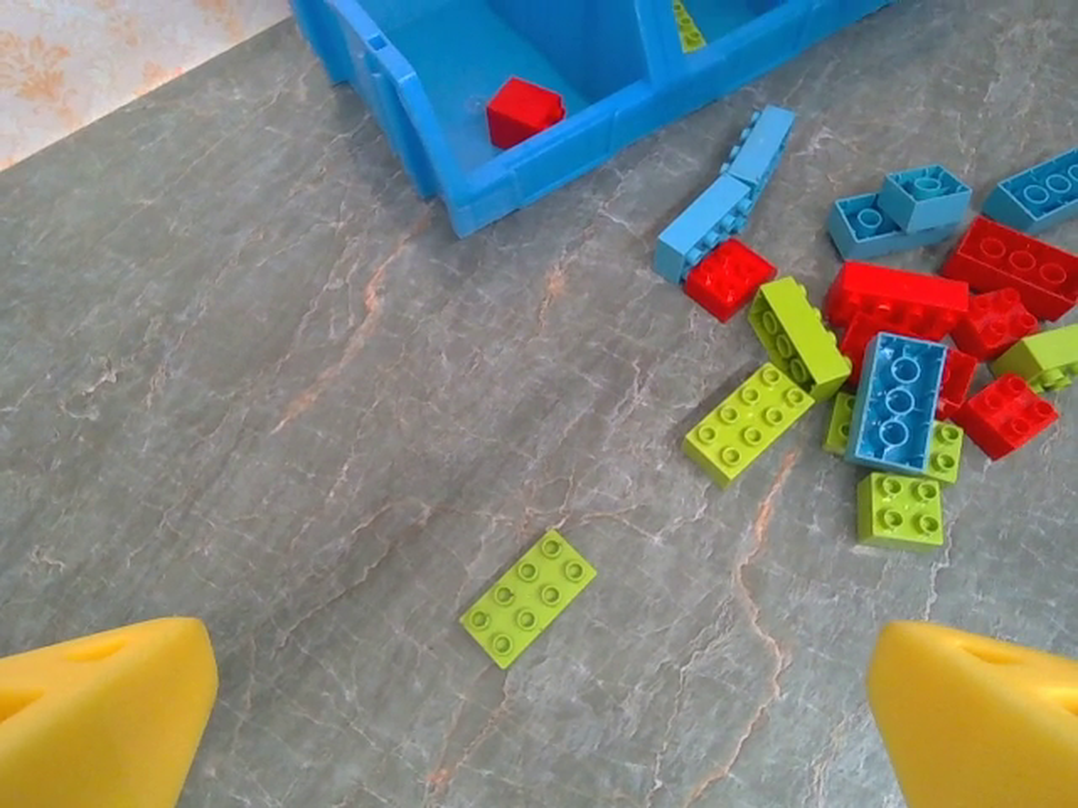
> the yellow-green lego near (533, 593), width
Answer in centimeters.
Approximately 3.2 centimetres.
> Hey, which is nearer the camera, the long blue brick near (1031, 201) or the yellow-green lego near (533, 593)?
The yellow-green lego is nearer the lens.
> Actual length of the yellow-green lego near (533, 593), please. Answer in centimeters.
Around 6.3 centimetres, longest side.
